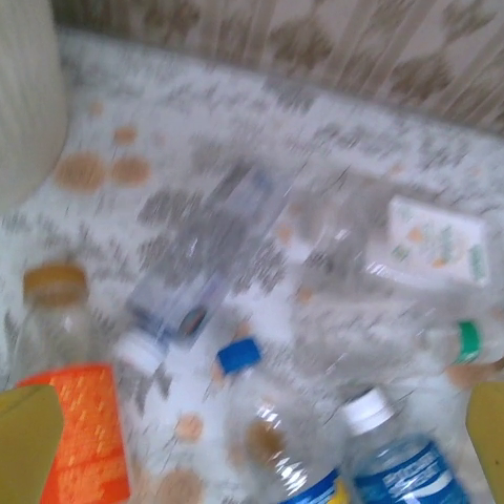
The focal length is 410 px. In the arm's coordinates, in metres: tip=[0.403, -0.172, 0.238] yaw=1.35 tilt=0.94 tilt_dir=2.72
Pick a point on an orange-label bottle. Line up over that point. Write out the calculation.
Orange-label bottle: pixel (80, 432)
Spot straight below the gripper: (182, 437)
Gap right in the image ≈ -0.058 m
Gap up in the image ≈ -0.001 m
Image right, in the arm's axes = (cos(yaw), sin(yaw)) = (cos(1.35), sin(1.35)) = (0.219, 0.976)
Image up, in the arm's axes = (-sin(yaw), cos(yaw)) = (-0.976, 0.219)
Move = gap right × image right + gap up × image up = -0.058 × (0.219, 0.976) + (-0.001) × (-0.976, 0.219) = (-0.012, -0.057) m
Goal = tip + move = (0.403, -0.172) + (-0.012, -0.057) = (0.391, -0.229) m
Length of the move = √((-0.012)² + (-0.057)²) = 0.058 m
Lined up to begin with (within 0.02 m)? 0.058 ≥ 0.02, so no
